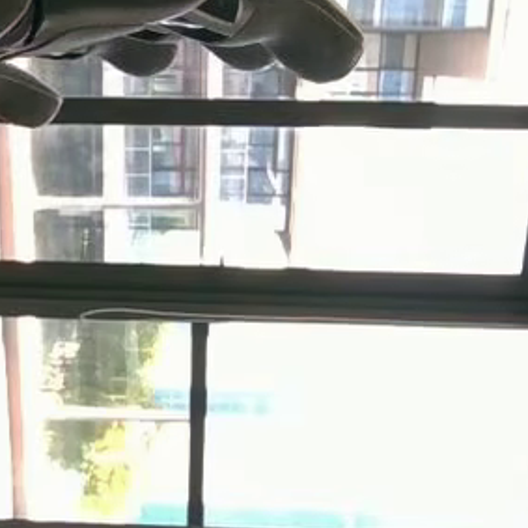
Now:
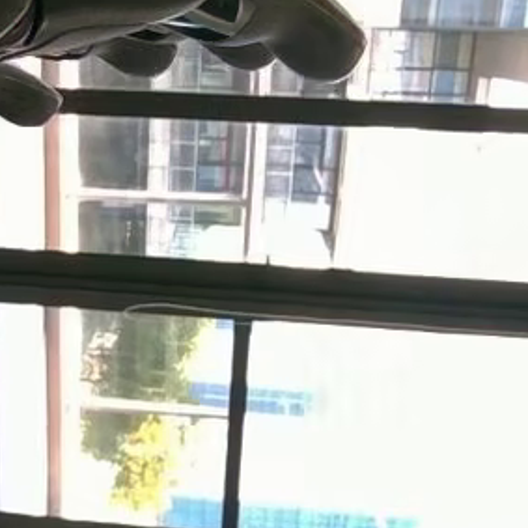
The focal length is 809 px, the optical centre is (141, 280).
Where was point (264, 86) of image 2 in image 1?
[214, 90]
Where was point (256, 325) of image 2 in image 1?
[214, 327]
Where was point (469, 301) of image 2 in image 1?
[421, 294]
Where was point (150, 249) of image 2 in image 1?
[107, 255]
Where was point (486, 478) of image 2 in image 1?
[444, 468]
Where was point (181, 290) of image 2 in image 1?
[140, 294]
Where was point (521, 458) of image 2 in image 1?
[478, 446]
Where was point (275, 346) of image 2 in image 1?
[234, 346]
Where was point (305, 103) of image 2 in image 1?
[256, 105]
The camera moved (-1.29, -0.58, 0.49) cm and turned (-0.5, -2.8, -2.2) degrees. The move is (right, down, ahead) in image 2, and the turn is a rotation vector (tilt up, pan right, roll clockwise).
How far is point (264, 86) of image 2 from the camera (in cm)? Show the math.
In image 1: (214, 90)
Lens distortion: small
With the camera's turn undone = (214, 90) rotated by (0.5, 2.8, 2.2) degrees = (262, 85)
Disparity in x = 262 - 264 = -2 px, too small to triangulate
Depth ≈ 263.7 cm
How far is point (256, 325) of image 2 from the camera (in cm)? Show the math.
In image 1: (214, 327)
Lens distortion: small
With the camera's turn undone = (214, 327) rotated by (0.5, 2.8, 2.2) degrees = (252, 324)
Disparity in x = 252 - 256 = -4 px, too small to triangulate
Depth ≈ 292.7 cm
